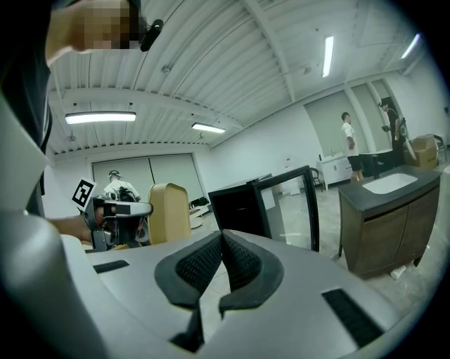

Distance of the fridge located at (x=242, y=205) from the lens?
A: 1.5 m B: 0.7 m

B

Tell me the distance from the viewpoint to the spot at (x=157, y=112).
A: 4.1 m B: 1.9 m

B

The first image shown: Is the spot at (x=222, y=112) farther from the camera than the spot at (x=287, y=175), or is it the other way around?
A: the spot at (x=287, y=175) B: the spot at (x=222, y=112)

B

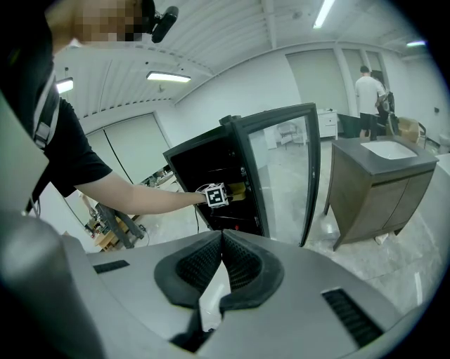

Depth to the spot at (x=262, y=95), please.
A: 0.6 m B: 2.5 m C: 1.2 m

B

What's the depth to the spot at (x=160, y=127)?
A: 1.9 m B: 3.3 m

B

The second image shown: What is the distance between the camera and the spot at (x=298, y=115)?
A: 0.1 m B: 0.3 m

B

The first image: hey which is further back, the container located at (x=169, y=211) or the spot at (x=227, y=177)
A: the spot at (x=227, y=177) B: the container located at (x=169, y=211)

A

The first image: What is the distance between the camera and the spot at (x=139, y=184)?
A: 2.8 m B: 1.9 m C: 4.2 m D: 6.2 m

A

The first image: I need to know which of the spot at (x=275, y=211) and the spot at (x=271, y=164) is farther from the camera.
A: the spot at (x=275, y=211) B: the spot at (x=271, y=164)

B

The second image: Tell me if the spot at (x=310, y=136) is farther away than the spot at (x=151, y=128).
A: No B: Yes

A

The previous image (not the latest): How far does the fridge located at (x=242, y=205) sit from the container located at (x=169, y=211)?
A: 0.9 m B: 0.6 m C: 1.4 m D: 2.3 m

B

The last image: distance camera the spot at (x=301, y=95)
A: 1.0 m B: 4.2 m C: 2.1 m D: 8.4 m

C

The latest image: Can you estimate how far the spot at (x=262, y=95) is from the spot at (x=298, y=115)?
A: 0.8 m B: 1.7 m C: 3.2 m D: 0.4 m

C

